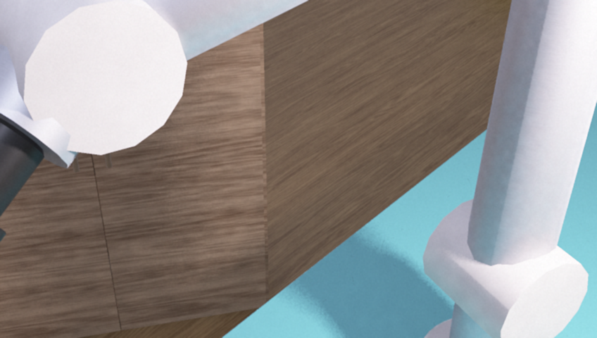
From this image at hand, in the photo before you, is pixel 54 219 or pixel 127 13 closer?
pixel 127 13

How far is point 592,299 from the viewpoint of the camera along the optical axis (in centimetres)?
93.4

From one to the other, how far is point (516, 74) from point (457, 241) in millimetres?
184

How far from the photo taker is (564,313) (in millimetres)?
728

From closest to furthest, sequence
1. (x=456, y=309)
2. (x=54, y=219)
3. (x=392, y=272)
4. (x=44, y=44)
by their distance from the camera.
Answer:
(x=44, y=44) → (x=456, y=309) → (x=392, y=272) → (x=54, y=219)

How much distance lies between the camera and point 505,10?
326.0 cm

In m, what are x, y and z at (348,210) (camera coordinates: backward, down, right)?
(-2.171, 0.111, 0.133)

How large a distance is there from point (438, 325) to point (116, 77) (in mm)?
497

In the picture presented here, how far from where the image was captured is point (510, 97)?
2.037 ft

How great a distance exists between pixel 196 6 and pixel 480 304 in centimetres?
37.6

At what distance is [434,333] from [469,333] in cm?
9.1

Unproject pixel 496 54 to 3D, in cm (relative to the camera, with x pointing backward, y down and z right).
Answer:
(-293.8, -41.6, 72.0)

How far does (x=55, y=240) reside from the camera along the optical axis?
1623mm

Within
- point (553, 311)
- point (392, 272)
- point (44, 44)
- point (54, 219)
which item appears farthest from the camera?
point (54, 219)

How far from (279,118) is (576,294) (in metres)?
1.884

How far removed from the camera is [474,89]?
8.928ft

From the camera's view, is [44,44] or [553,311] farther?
[553,311]

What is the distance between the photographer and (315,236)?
81.80 inches

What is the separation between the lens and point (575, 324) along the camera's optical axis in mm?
902

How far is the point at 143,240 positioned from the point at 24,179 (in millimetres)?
1197

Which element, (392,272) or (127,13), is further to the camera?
(392,272)

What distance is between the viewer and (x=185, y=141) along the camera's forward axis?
5.139 ft

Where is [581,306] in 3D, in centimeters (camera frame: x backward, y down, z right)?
(-92.5, 15.7, 32.4)
